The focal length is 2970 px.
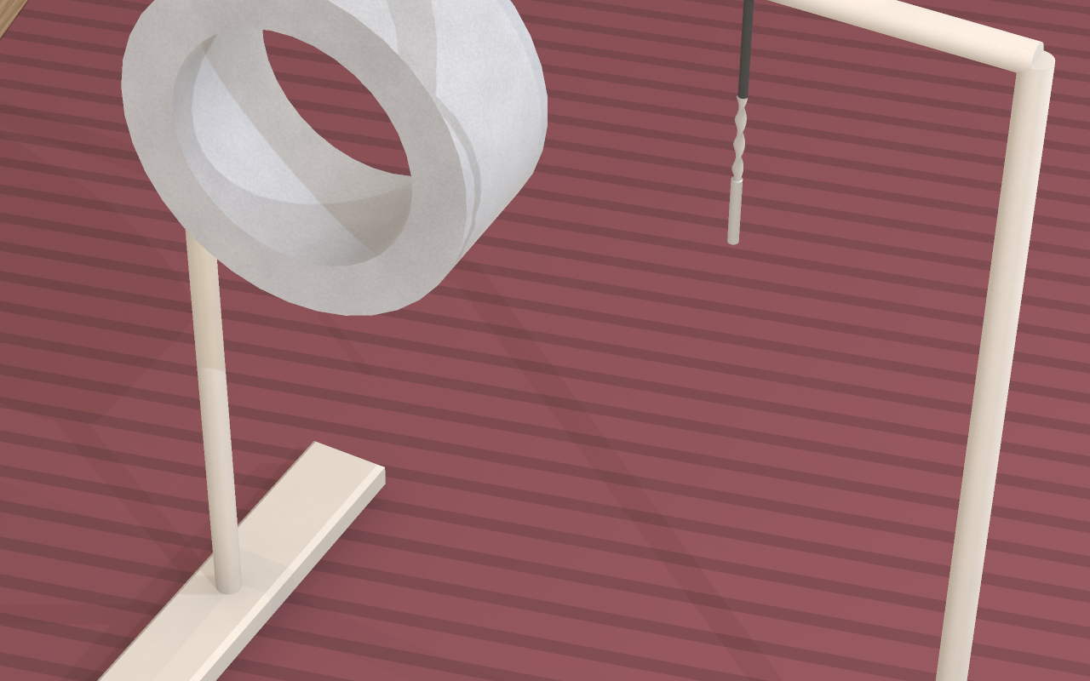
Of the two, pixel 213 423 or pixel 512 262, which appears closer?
pixel 213 423

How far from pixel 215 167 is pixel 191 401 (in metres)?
0.287

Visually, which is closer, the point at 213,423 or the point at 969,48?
the point at 969,48

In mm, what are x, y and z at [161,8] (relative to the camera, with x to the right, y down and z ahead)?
(-104, -90, 804)

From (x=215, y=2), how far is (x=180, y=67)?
2.9 cm

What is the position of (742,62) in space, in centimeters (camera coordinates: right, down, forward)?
(5.2, -7.3, 78.0)

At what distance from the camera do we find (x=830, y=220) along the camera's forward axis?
1.208 meters

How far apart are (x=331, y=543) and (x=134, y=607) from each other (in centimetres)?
7.2

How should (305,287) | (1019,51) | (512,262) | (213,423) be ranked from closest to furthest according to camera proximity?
1. (1019,51)
2. (305,287)
3. (213,423)
4. (512,262)

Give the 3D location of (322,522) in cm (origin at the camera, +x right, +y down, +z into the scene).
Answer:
(-7.8, 6.4, 104.5)

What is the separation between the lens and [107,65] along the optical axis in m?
1.290

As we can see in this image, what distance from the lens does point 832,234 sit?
1201 mm

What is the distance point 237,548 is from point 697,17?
41.9 centimetres

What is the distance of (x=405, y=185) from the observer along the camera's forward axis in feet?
2.823

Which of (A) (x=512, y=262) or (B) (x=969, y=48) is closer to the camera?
(B) (x=969, y=48)

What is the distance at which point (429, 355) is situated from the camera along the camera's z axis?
1140mm

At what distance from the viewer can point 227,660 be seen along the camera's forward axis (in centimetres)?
100.3

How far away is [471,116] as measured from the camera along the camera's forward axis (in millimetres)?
789

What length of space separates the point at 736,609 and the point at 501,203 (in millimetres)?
260

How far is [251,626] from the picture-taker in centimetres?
101.1

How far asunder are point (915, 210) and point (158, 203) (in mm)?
309

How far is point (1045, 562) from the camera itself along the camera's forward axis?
41.50 inches

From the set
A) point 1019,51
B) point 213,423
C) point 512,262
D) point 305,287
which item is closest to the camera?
point 1019,51
